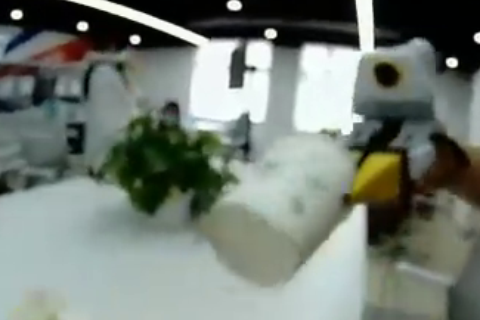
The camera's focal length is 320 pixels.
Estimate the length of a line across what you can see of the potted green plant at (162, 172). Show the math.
Actual size ~ 27.8 cm
Endpoints: (134, 207), (198, 131)
Apparent size = sqrt((198 - 134)**2 + (207 - 131)**2) = 99 px
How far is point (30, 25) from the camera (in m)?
4.43
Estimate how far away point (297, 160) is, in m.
0.16
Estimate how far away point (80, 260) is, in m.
0.69
